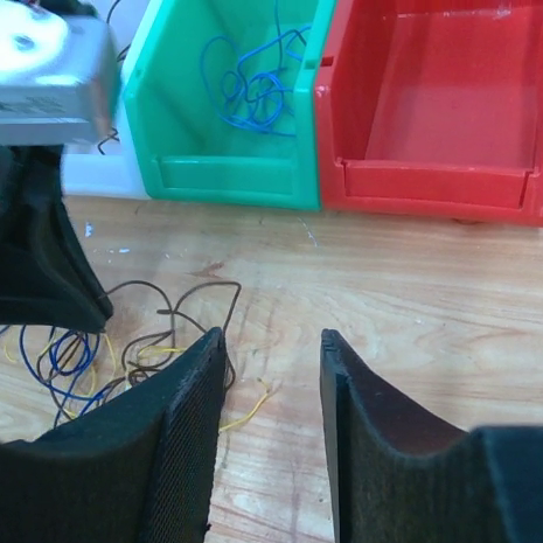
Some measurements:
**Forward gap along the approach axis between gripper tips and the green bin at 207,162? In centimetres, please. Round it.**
17 cm

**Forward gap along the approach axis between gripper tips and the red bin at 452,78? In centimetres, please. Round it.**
22 cm

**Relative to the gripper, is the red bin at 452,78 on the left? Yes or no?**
no

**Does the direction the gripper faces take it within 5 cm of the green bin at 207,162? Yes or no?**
no

